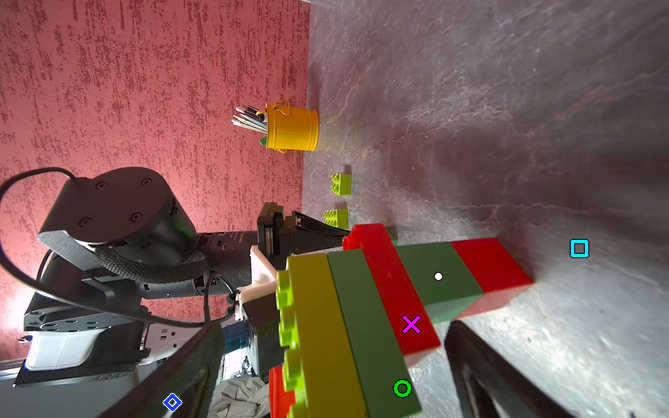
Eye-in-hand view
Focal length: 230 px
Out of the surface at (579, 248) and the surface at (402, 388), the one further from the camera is the surface at (579, 248).
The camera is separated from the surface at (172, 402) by three inches.
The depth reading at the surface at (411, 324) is four inches.
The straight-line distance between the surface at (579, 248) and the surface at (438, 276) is three inches.
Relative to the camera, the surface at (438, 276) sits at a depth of five inches.
